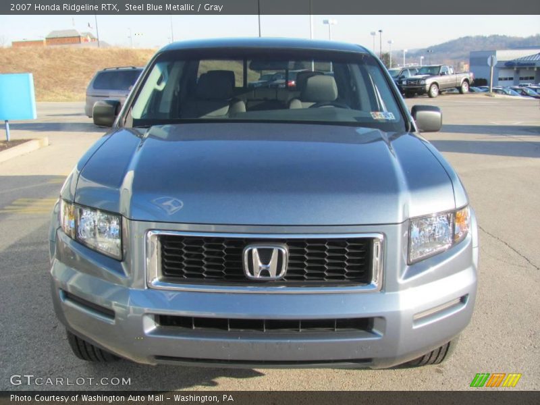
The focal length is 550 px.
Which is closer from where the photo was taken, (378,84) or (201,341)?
(201,341)

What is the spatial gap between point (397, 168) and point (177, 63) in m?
2.07

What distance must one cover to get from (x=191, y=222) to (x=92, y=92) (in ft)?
46.7

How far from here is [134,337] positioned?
7.57 feet

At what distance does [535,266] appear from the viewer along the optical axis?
4633mm

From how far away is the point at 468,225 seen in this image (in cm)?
266

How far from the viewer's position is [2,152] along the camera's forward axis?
33.2ft

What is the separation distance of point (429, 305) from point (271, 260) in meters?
0.72

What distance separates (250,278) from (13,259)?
3258mm

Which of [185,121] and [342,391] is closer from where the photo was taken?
[342,391]

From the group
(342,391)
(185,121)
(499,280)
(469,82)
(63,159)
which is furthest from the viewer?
(469,82)

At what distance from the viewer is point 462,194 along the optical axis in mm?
2613

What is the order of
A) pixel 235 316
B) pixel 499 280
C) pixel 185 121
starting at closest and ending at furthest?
pixel 235 316 → pixel 185 121 → pixel 499 280

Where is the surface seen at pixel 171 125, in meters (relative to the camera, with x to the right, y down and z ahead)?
(-0.60, -0.48, 3.38)

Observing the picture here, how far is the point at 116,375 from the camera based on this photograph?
9.77ft

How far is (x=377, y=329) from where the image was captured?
229 cm

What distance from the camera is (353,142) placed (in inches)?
117

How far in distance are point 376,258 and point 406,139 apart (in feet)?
3.68

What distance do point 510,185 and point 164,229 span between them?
263 inches

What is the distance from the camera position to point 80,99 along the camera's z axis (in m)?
34.7

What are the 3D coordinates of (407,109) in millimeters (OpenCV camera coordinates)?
(923, -624, 3691)

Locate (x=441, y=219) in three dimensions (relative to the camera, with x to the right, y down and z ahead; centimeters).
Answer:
(78, 8, 250)

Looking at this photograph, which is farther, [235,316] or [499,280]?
[499,280]
